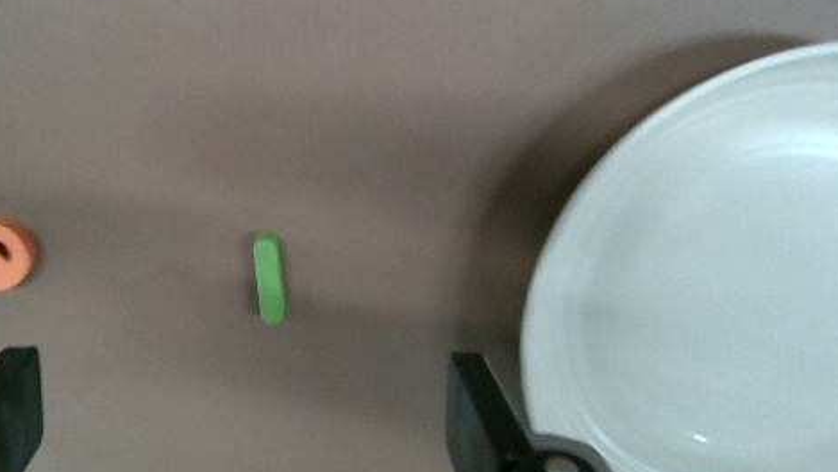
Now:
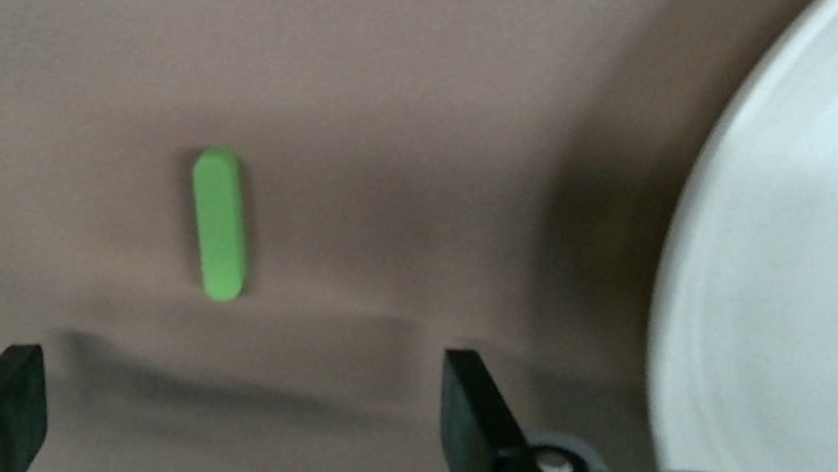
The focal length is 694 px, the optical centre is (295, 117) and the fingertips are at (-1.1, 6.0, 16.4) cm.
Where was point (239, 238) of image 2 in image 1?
[282, 286]
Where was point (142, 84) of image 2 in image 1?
[221, 195]
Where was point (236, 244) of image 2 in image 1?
[280, 289]
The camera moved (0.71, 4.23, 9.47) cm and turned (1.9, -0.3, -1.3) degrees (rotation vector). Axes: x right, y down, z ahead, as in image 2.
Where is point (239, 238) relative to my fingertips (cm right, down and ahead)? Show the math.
In image 1: (282, 286)
Lens distortion: small
With the camera's turn undone = (282, 286) rotated by (-1.9, 0.3, 1.3) degrees = (281, 310)
Disparity in y = 310 - 238 = 72 px
Pixels from centre = 310 - 117 = 193 px
Depth = (focal length * move down - pixels from centre * move ahead) / disparity = (694 * 4.23 - 193 * 9.47) / 72 = (2935.62 - 1827.71) / 72 = 1107.91 / 72 = 15.4 cm
Right of the camera = (x - centre x) * depth / focal length = (239 - 295) * 15.4 / 694 = -1.2 cm
Down from the camera = (y - centre y) * depth / focal length = (238 - 117) * 15.4 / 694 = 2.7 cm
Offset = (right, down, depth) - fingertips = (-1.2, 2.7, 15.4) - (-1.1, 6.0, 16.4) = (-0.1, -3.3, -1.0) cm
Would the fingertips close on that exact spot? no
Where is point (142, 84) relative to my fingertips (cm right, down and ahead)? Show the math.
In image 1: (221, 195)
Lens distortion: small
With the camera's turn undone = (221, 195) rotated by (-1.9, 0.3, 1.3) degrees = (222, 217)
Disparity in y = 217 - 84 = 133 px
Pixels from centre = 217 - 117 = 100 px
Depth = (focal length * move down - pixels from centre * move ahead) / disparity = (694 * 4.23 - 100 * 9.47) / 133 = (2935.62 - 947) / 133 = 1988.62 / 133 = 15.0 cm
Right of the camera = (x - centre x) * depth / focal length = (142 - 295) * 15.0 / 694 = -3.3 cm
Down from the camera = (y - centre y) * depth / focal length = (84 - 117) * 15.0 / 694 = -0.7 cm
Offset = (right, down, depth) - fingertips = (-3.3, -0.7, 15.0) - (-1.1, 6.0, 16.4) = (-2.2, -6.7, -1.4) cm
Would the fingertips close on that exact spot? no
